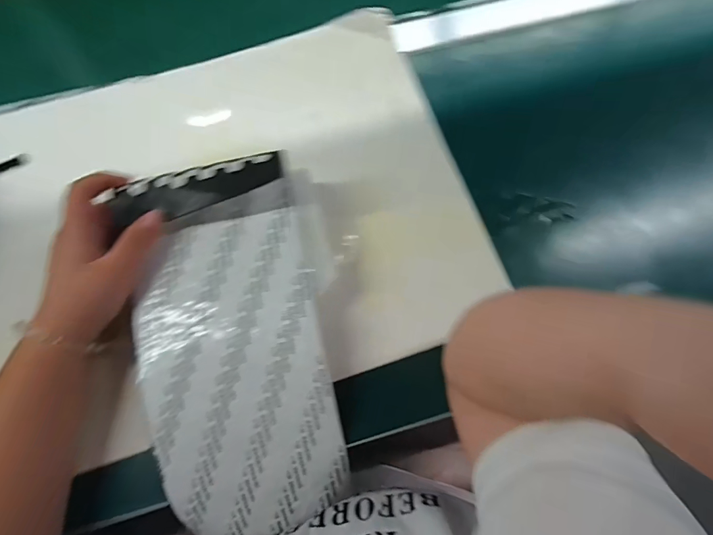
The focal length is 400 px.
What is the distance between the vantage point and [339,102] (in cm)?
40.3

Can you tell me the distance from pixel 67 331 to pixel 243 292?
4.91 inches

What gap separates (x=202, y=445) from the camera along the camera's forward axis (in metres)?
0.289

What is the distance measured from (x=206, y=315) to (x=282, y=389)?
79 mm

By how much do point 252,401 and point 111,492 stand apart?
0.148m

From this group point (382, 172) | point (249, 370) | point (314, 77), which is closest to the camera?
point (249, 370)

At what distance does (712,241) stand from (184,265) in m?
0.858

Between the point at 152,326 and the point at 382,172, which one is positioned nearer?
the point at 152,326

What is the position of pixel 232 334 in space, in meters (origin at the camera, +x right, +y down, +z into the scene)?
(-0.092, 0.050, 0.293)

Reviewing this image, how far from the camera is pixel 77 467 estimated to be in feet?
0.972

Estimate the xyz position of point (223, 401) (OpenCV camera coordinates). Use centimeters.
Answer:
(-9.7, 9.8, 28.9)

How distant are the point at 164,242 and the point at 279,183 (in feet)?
0.330

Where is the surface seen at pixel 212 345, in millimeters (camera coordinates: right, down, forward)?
(-105, 57, 290)

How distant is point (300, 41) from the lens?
422 millimetres

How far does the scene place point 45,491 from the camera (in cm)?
28.1

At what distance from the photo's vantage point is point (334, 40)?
423mm

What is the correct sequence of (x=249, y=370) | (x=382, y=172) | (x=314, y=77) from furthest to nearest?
(x=314, y=77), (x=382, y=172), (x=249, y=370)

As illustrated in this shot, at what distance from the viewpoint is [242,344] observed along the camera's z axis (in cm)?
29.2

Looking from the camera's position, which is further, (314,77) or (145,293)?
(314,77)

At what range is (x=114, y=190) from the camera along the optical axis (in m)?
0.303

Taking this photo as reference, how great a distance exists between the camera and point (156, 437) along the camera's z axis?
28.5cm

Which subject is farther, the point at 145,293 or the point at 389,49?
the point at 389,49
